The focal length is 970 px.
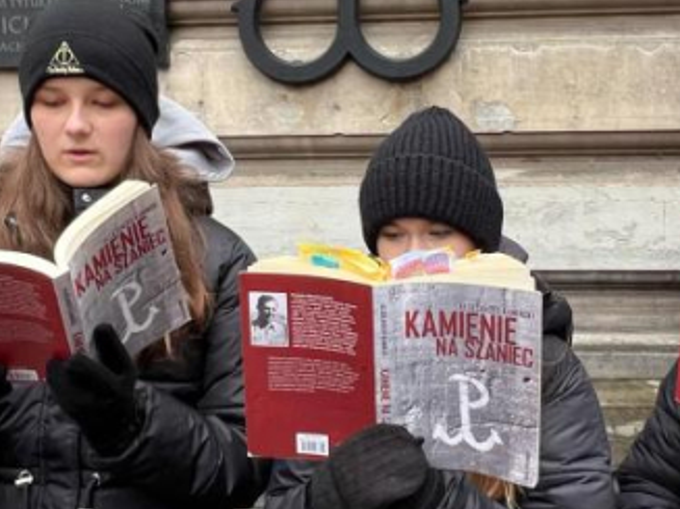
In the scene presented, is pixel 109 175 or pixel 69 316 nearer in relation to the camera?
pixel 69 316

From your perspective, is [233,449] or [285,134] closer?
[233,449]

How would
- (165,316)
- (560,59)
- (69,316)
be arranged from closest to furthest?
(69,316)
(165,316)
(560,59)

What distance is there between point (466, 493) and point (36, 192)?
97cm

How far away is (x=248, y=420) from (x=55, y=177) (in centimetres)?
70

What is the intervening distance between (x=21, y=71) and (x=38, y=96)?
0.07 metres

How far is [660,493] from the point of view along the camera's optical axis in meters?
1.59

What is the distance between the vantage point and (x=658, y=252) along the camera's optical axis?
325 cm

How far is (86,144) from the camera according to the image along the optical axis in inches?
71.5

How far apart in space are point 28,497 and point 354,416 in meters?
0.69

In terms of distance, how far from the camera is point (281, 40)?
11.1 feet

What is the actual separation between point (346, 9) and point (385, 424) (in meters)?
2.18

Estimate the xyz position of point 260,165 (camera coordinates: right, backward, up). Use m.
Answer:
(-0.28, -3.47, 0.32)

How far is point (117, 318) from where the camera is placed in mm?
1538

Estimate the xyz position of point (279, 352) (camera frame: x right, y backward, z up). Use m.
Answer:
(-0.08, -1.38, -0.14)

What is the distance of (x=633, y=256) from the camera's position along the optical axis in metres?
3.26

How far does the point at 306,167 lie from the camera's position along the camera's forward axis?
3.44 m

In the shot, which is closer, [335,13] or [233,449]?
[233,449]

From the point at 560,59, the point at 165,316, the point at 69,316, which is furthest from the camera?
the point at 560,59

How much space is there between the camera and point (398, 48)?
3300 millimetres

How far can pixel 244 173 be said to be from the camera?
3466mm

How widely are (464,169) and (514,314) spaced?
0.43 metres

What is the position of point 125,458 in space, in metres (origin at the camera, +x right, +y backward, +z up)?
(-0.34, -1.57, -0.32)
